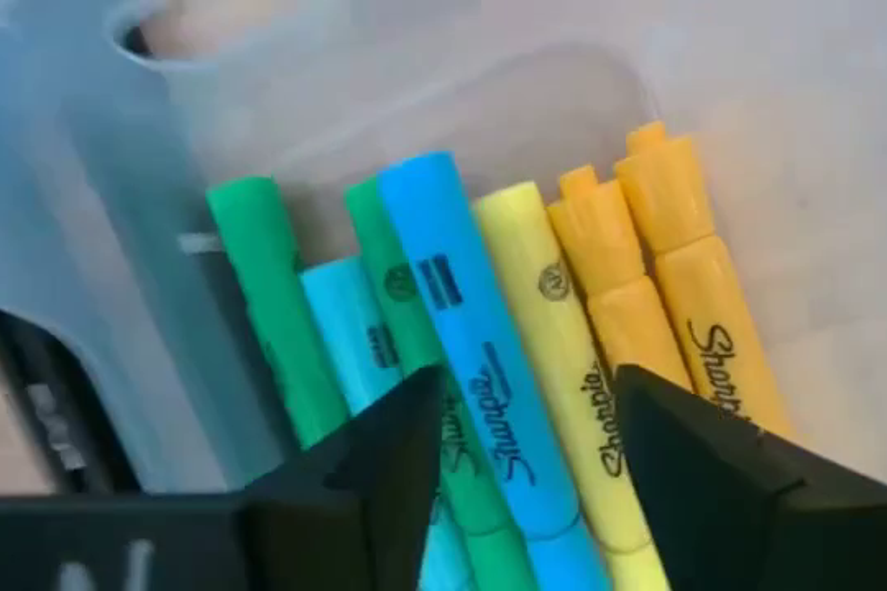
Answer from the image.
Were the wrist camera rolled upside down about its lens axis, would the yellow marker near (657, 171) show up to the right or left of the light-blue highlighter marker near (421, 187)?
Left.

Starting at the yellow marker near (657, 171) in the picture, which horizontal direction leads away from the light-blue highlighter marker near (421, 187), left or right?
Right.

